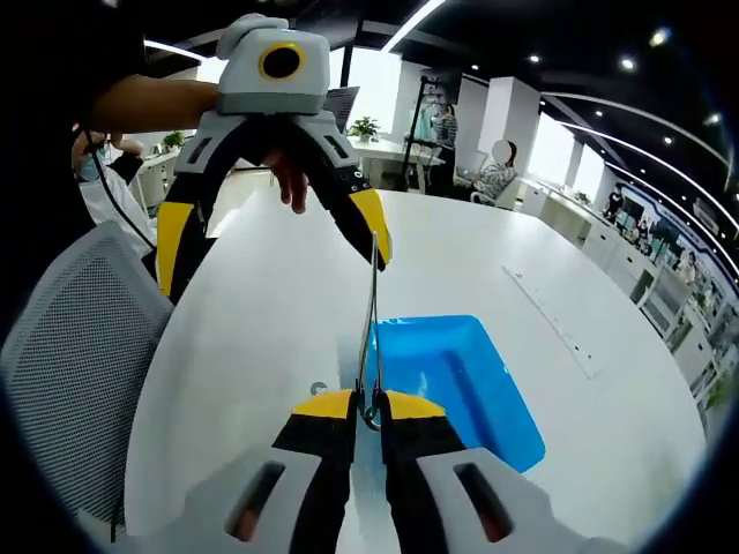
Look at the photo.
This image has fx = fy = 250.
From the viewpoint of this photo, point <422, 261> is 16.8 in away.
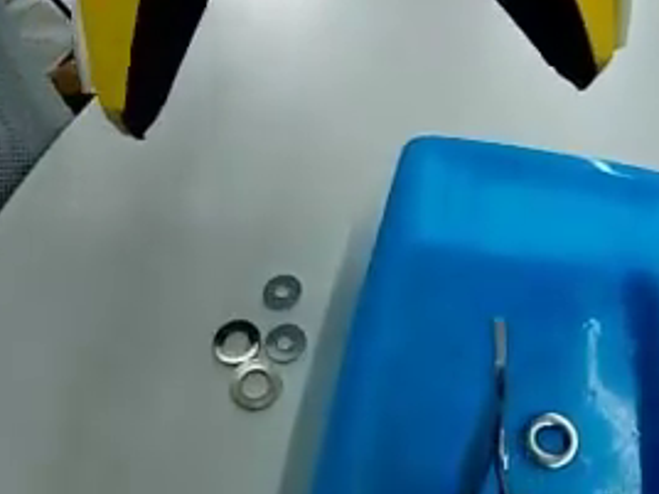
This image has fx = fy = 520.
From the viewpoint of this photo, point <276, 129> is 11.3 in away.
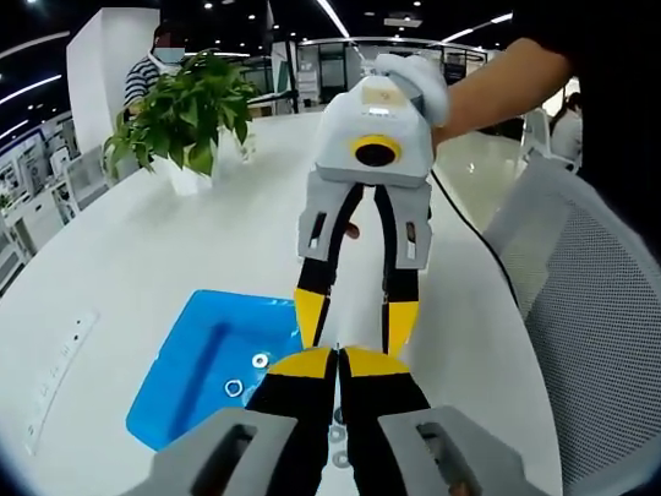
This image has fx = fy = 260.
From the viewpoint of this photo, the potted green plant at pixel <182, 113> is 15.1 in away.
